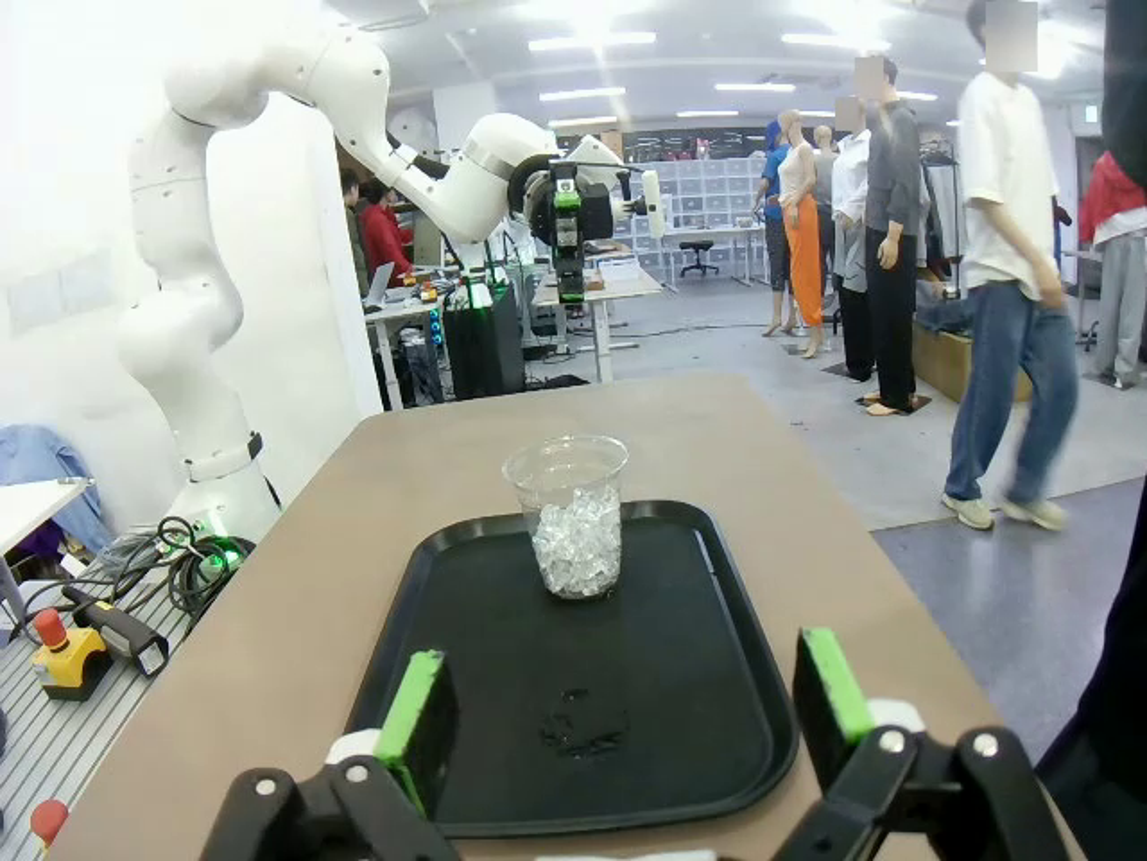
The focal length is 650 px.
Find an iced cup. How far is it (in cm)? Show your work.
Pixel: (583, 512)
Opposite edges: (566, 436), (566, 598)
Span in pixels = 598 − 436 = 162 px
Actual span ≈ 11.6 cm
Distance = focal length × actual span / span in pixels = 650 × 11.6 / 162 = 46.5 cm
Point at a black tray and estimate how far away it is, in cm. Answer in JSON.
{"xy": [635, 707], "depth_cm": 35.4}
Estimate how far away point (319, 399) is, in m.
1.915
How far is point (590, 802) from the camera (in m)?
0.296
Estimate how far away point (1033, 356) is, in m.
1.713
